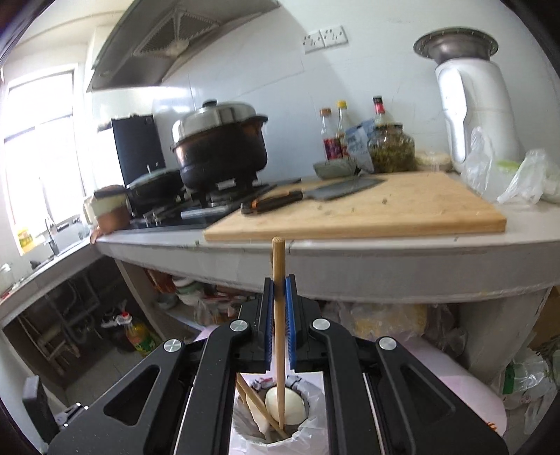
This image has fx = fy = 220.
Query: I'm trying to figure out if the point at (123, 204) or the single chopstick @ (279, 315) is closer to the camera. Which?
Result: the single chopstick @ (279, 315)
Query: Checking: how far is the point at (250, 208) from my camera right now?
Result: approx. 35.1 cm
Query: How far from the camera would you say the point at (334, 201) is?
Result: approx. 33.3 cm
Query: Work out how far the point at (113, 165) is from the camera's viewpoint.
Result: approx. 95.5 cm
